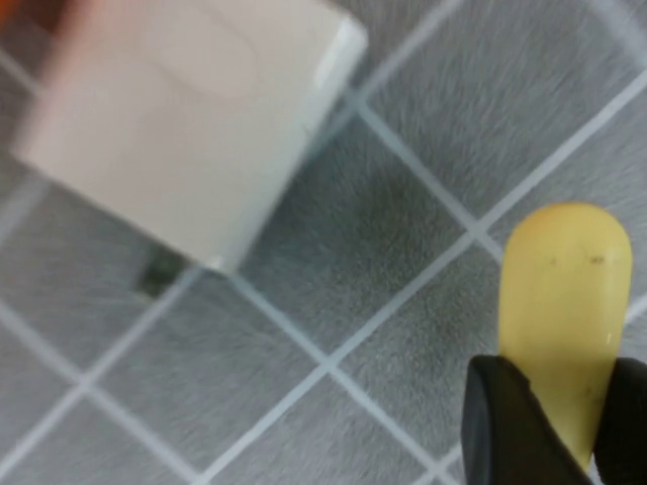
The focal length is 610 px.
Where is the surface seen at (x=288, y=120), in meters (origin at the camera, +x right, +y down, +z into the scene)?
(-0.006, -0.024, 0.114)

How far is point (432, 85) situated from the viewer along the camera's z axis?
15.7cm

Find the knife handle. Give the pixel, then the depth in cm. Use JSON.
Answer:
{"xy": [563, 299], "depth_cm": 10.6}

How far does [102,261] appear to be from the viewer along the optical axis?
17.2 cm

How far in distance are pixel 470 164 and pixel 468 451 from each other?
7.9cm

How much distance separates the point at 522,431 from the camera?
0.09 meters

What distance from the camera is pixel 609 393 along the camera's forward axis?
0.11 m

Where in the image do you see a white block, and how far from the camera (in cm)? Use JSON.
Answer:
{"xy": [193, 121], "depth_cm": 11.4}

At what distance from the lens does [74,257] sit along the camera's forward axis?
17.2 centimetres

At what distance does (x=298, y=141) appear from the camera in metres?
0.12

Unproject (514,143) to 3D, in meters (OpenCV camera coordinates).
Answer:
(0.050, -0.028, 0.159)

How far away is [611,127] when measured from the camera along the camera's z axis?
0.513 ft

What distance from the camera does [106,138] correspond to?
4.54 inches

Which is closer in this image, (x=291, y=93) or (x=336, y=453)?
(x=291, y=93)

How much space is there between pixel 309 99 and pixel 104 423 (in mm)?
124

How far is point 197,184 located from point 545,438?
0.242ft

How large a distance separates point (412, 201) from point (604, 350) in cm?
7.0
